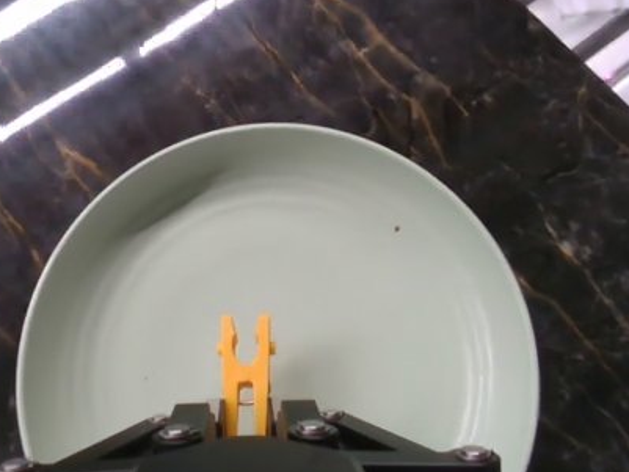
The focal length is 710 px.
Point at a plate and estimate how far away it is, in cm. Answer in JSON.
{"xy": [275, 220], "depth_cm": 31.2}
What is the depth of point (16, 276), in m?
0.31
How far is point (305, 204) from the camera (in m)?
0.31
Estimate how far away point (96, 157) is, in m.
0.33
